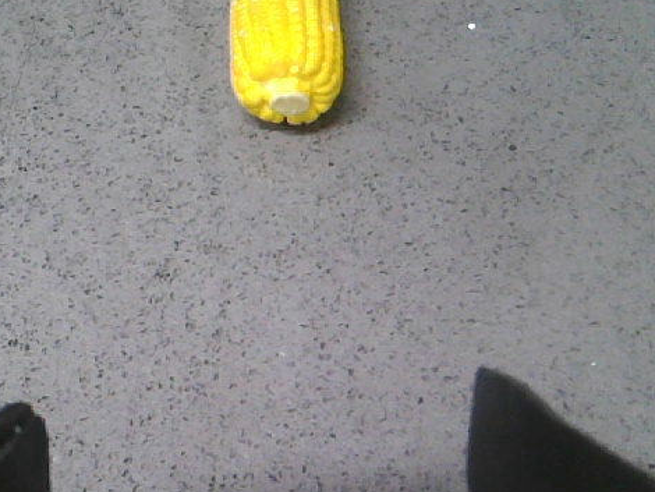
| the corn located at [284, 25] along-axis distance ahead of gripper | 0.215 meters |
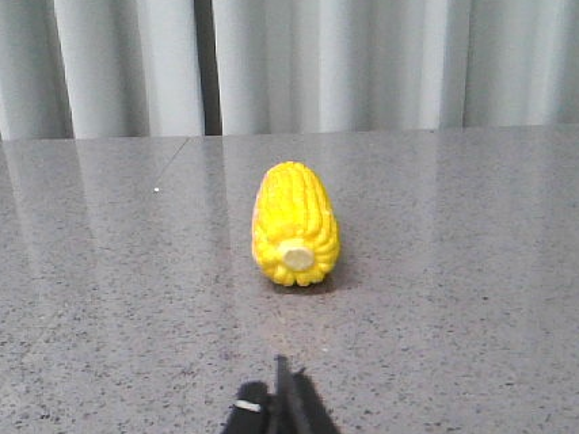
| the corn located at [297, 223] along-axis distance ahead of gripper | 0.252 meters |
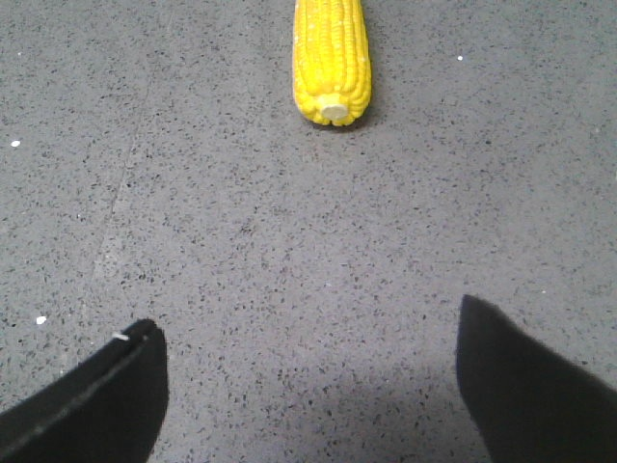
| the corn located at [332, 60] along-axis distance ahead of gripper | 0.214 meters |
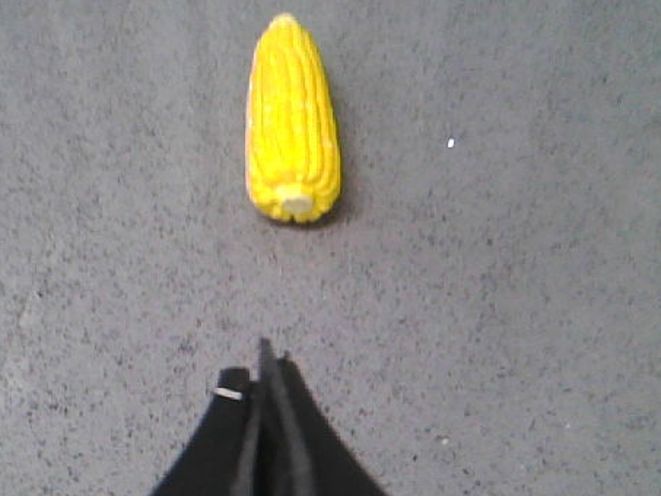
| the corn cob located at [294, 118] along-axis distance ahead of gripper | 0.283 meters |
